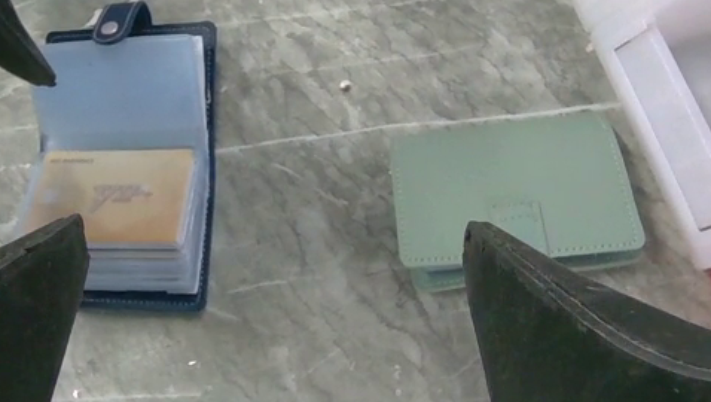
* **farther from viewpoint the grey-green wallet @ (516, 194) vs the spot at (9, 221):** the spot at (9, 221)
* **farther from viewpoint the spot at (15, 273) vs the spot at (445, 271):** the spot at (445, 271)
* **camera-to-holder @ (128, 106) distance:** 34 cm
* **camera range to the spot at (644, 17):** 30 cm
